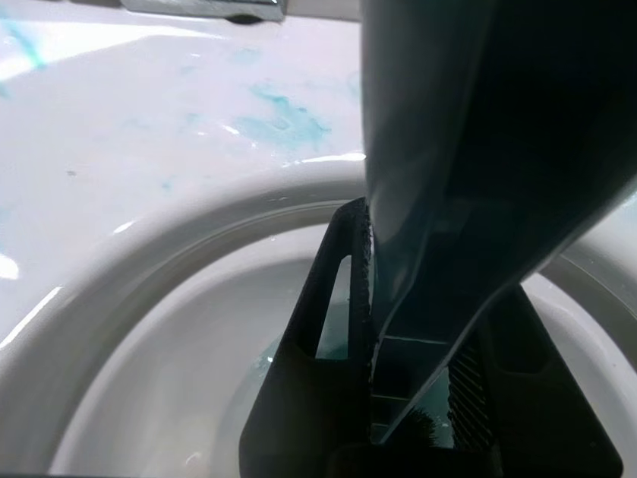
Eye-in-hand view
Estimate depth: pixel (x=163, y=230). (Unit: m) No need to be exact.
0.19 m
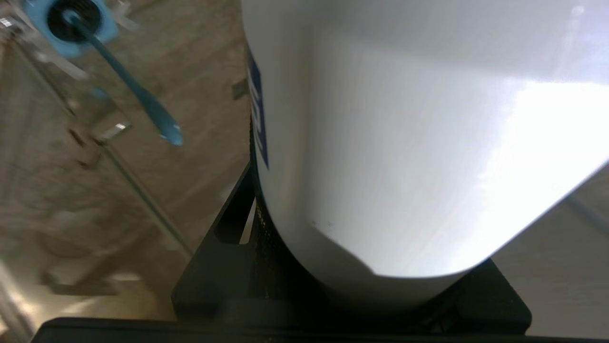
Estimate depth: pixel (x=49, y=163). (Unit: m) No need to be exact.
0.50 m
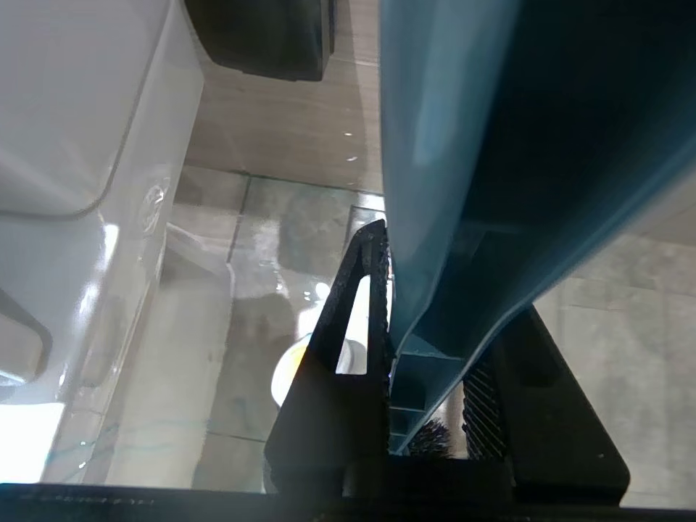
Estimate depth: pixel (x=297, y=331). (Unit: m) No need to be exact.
0.67 m
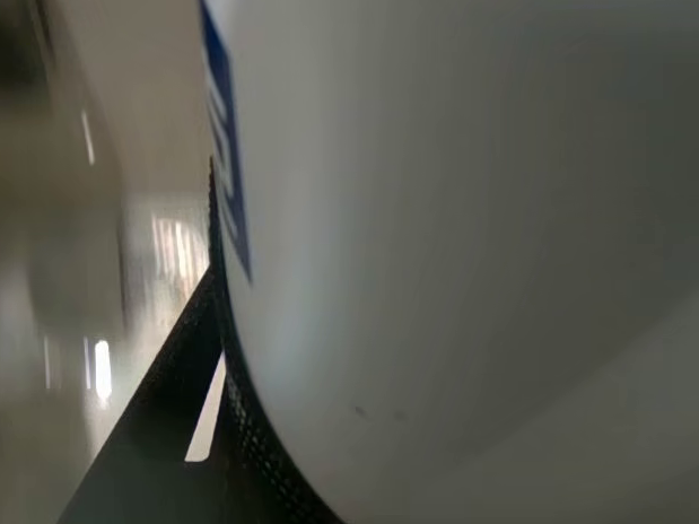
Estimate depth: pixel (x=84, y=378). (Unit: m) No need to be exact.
0.79 m
